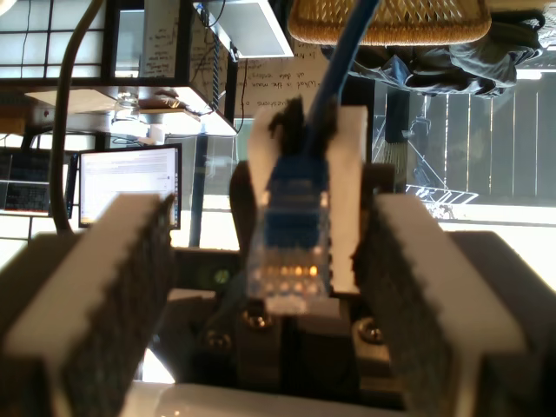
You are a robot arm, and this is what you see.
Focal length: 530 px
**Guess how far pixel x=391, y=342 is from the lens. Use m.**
about 0.11 metres

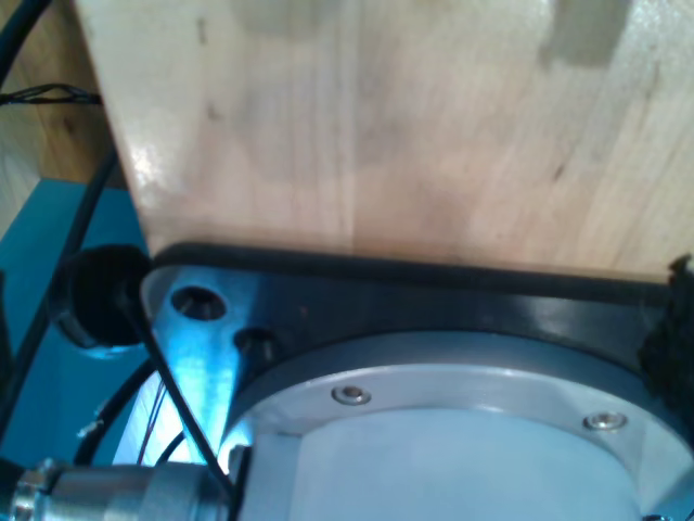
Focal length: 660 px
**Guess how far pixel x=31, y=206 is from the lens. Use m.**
about 1.35 metres

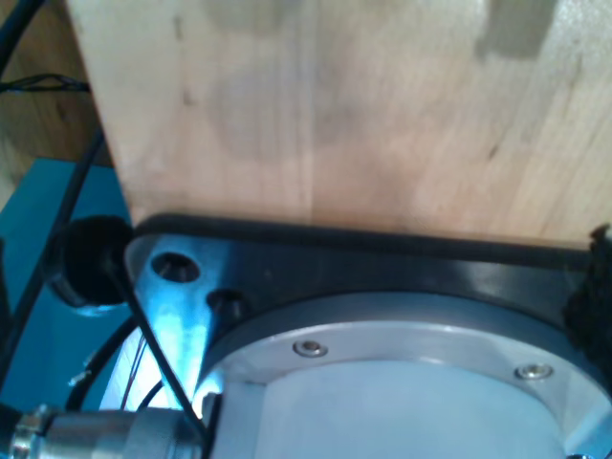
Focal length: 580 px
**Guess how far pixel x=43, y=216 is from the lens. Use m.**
about 1.27 metres

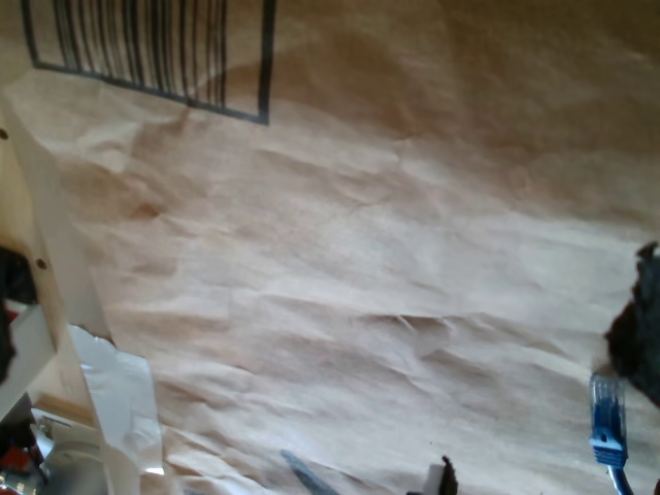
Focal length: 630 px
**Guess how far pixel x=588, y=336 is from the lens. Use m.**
about 0.23 metres

